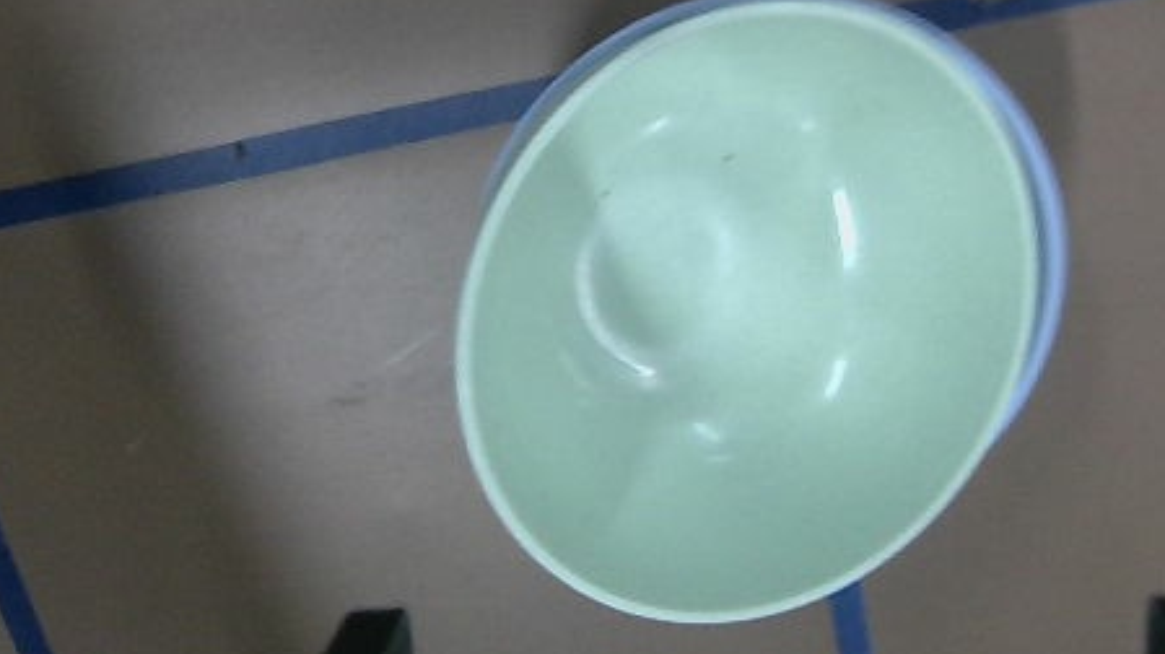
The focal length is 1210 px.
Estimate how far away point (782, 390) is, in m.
0.317
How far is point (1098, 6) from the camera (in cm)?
31.4
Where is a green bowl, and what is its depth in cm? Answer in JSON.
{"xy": [756, 323], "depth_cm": 31.9}
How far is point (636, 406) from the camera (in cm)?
30.6
